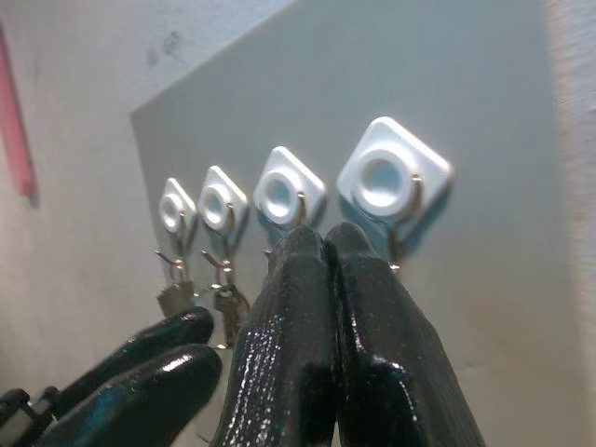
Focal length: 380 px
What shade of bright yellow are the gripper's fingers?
They're black, not yellow

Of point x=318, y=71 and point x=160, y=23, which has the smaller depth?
point x=318, y=71

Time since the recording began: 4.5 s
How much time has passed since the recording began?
4.5 seconds

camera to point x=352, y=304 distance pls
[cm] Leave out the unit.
6.5

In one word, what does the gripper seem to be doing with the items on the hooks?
Hanging

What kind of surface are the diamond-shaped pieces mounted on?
A flat grey panel

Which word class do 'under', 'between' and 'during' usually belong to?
Prepositions

